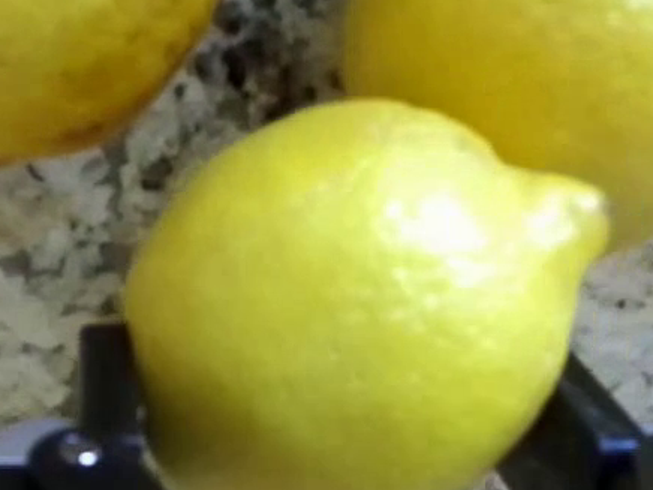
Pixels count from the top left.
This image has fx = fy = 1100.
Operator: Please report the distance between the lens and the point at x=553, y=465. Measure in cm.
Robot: 15.1
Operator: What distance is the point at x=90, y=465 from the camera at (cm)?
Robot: 11.7
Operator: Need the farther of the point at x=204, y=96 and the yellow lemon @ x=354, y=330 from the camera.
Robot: point at x=204, y=96
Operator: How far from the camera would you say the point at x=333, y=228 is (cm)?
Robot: 13.8
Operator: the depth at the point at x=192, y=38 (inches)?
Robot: 6.1
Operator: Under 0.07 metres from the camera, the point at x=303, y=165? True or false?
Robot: False.
